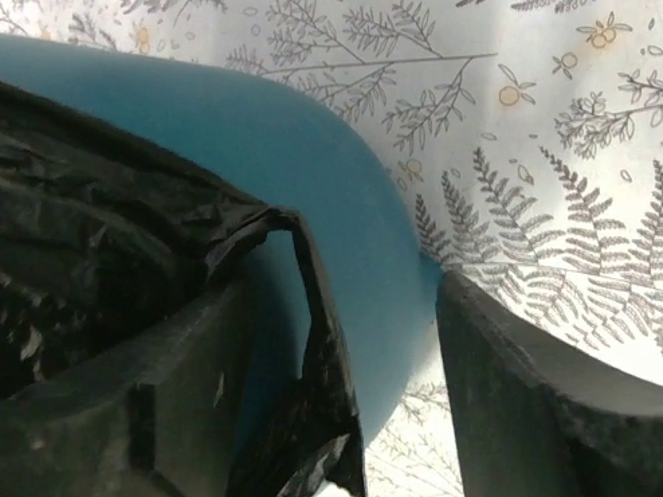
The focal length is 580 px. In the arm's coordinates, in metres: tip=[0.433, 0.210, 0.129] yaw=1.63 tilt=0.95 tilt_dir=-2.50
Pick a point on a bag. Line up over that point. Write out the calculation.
Bag: pixel (0, 234)
Where the gripper would land: (526, 224)
Error right in the picture ≈ -0.021 m
Error up in the picture ≈ 0.020 m
Picture right, in the arm's axes = (cos(yaw), sin(yaw)) = (cos(1.63), sin(1.63)) = (-0.059, 0.998)
Picture up, in the arm's axes = (-sin(yaw), cos(yaw)) = (-0.998, -0.059)
Move = error right · picture right + error up · picture up = -0.021 · (-0.059, 0.998) + 0.020 · (-0.998, -0.059) = (-0.019, -0.022) m
Target = tip + move = (0.433, 0.210) + (-0.019, -0.022) = (0.414, 0.188) m
Length of the move = √((-0.019)² + (-0.022)²) = 0.029 m
Already lined up (within 0.02 m)? 0.029 ≥ 0.02, so no
